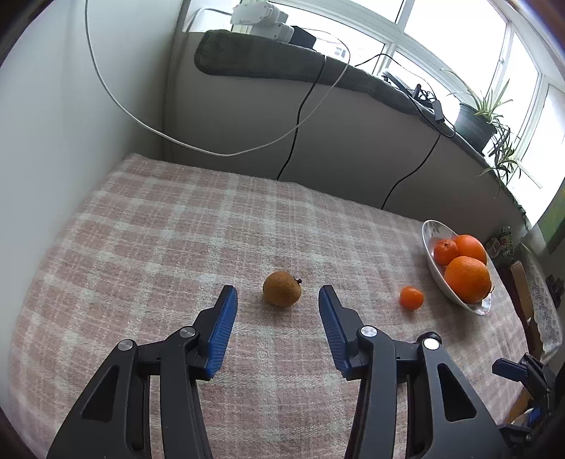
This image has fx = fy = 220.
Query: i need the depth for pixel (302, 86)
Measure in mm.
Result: 297 mm
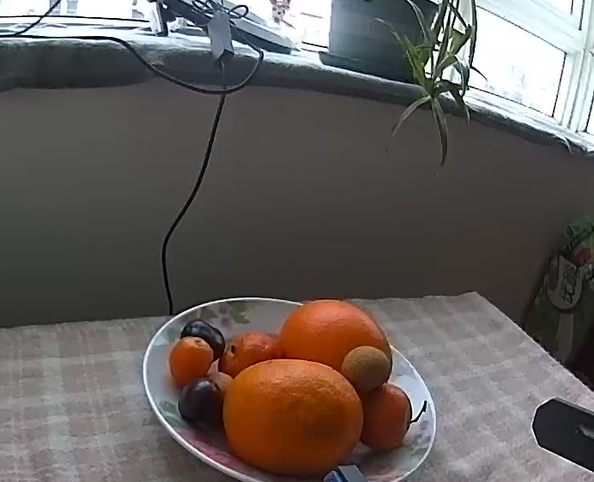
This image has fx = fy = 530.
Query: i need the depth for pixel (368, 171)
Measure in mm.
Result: 606 mm
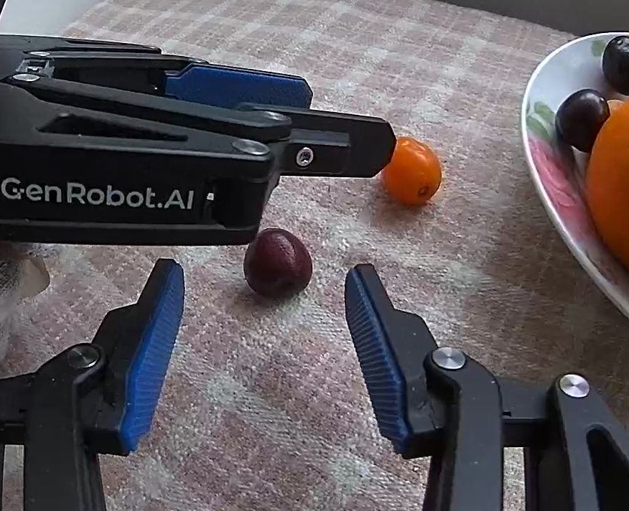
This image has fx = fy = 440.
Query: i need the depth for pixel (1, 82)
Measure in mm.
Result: 77 mm
